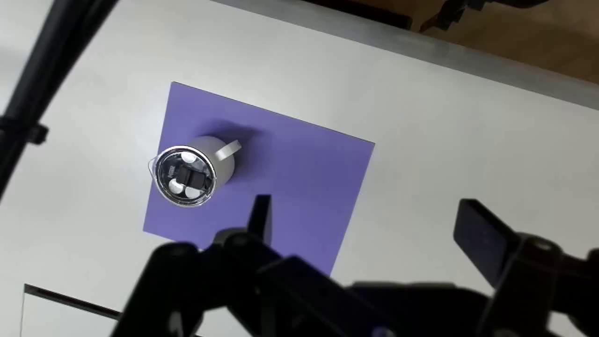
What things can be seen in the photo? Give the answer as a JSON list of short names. ["white mug with a lid", "purple square sheet", "white table", "black gripper", "black pole"]
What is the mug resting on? A purple square sheet
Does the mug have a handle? Yes, the mug has a handle.
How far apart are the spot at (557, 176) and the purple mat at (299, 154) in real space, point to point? 39.5 centimetres
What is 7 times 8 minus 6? It is 50
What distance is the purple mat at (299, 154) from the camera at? 54.2 centimetres
